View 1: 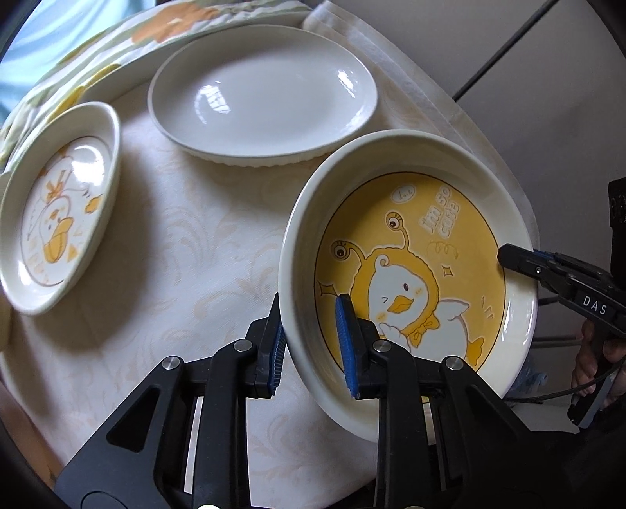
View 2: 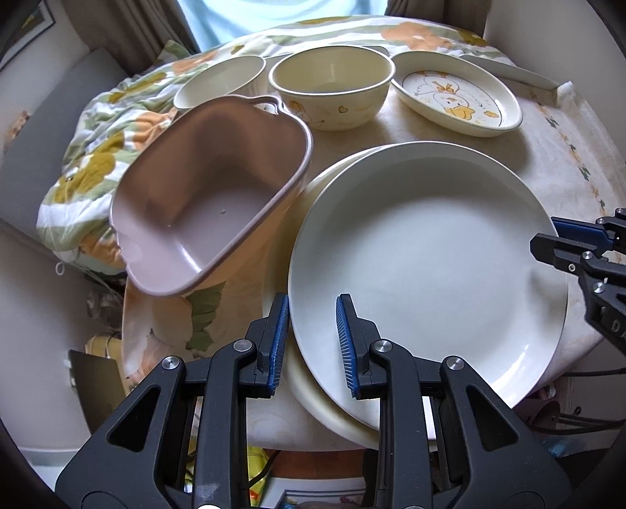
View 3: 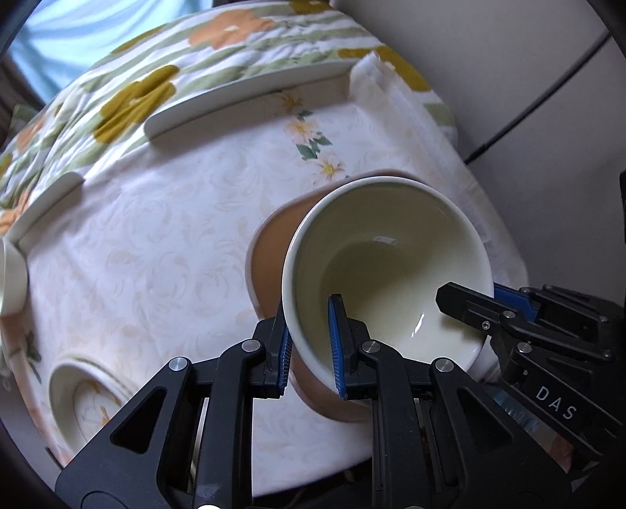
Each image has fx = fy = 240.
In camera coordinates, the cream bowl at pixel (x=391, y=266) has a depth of 5.8 inches.
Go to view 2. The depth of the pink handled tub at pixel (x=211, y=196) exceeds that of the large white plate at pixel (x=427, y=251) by 3.5 inches.
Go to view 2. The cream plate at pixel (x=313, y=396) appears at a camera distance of 3.5 inches.
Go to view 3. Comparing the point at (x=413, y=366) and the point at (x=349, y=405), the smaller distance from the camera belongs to the point at (x=413, y=366).
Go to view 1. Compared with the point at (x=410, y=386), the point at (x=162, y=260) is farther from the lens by 2.8 inches.
